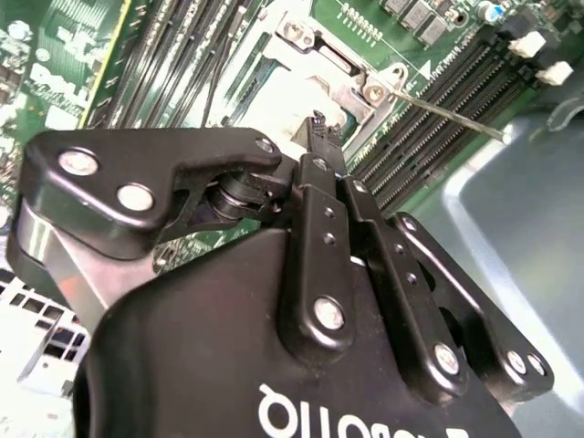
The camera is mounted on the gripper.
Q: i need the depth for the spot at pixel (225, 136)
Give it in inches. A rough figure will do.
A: About 4 inches.
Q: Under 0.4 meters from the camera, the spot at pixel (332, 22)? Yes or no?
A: Yes.
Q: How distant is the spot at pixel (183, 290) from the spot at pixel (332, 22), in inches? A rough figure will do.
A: About 5 inches.
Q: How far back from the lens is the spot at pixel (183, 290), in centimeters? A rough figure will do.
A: About 7 centimeters.
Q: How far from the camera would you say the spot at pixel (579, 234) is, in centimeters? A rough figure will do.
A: About 13 centimeters.
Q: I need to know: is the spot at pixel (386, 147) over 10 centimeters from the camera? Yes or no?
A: Yes.
